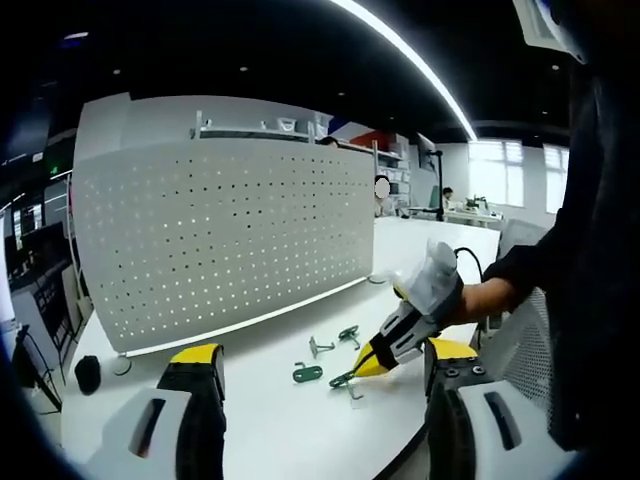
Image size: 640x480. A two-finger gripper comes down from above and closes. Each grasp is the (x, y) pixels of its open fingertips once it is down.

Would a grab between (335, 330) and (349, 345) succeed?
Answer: Yes

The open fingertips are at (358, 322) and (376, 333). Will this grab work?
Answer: No

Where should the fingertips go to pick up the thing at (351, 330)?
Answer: [[335, 331], [358, 345]]

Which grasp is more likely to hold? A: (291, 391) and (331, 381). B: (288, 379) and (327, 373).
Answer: B

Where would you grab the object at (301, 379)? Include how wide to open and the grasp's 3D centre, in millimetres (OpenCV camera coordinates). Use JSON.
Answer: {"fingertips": [[287, 379], [327, 373]], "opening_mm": 61, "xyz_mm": [-20, 195, 272]}

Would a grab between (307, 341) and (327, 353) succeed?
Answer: Yes

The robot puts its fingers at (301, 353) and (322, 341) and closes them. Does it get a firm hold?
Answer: Yes

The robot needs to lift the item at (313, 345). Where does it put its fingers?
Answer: [[301, 339], [330, 360]]

